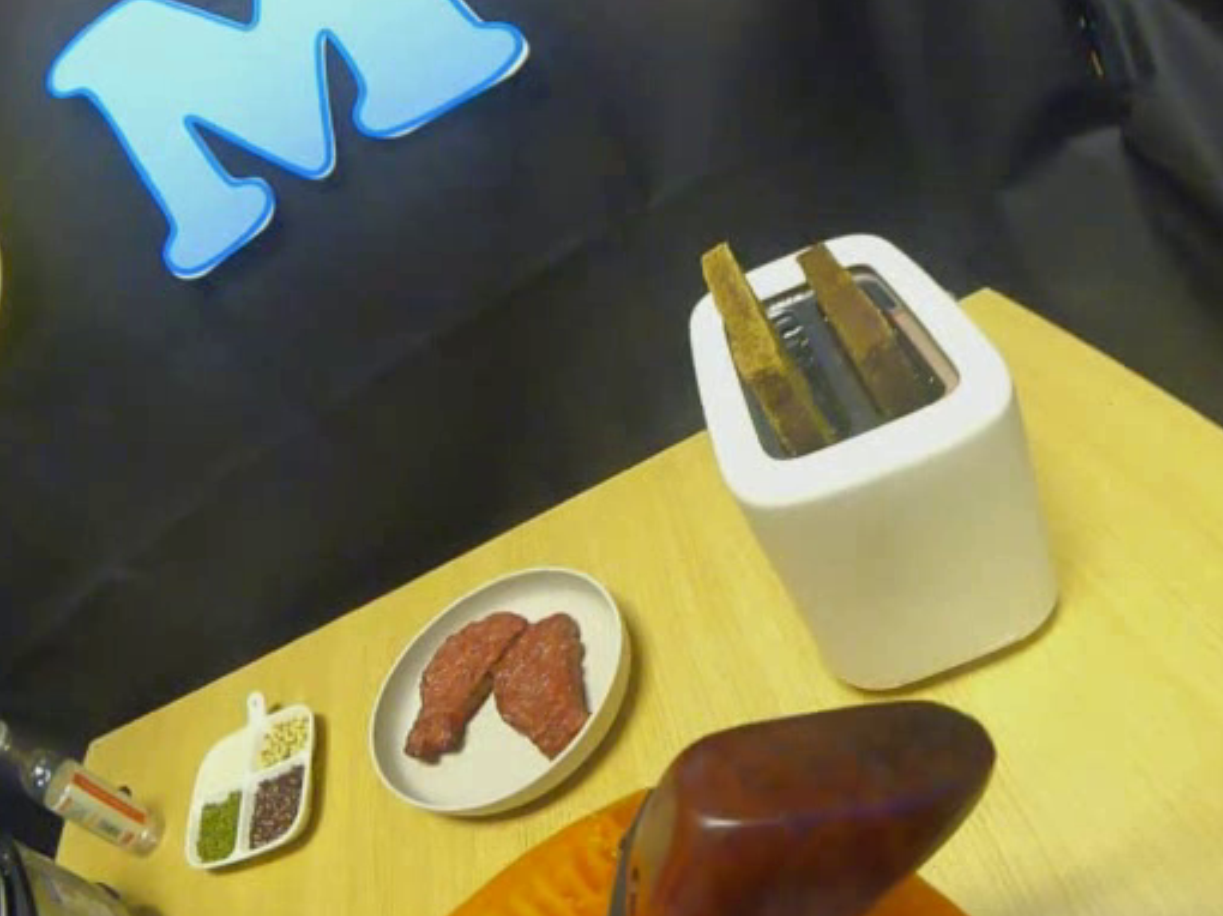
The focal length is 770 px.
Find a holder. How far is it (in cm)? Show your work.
Pixel: (883, 487)
Edges: (730, 492), (1023, 419)
Span in pixels = √((1023 − 730)² + (492 − 419)²) = 302 px
Real span ≈ 11.3 cm
Distance from the camera = focal length × real span / span in pixels = 770 × 11.3 / 302 = 28.8 cm
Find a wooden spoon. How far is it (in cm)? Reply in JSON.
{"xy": [797, 850], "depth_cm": 6.6}
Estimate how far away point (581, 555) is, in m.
0.560
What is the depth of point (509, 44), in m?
0.508
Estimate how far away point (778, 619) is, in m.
0.430
